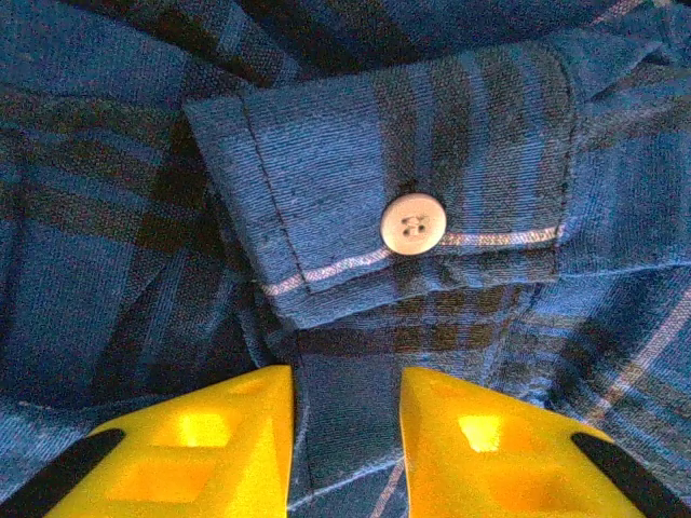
Input: Would taping a card over the right half of the image leave the plaid shirt at [207, 157] mostly uncovered?
Output: Yes.
Input: To grab the plaid shirt at [207, 157], should the gripper move toward the left or right side of the image?
Output: Left.
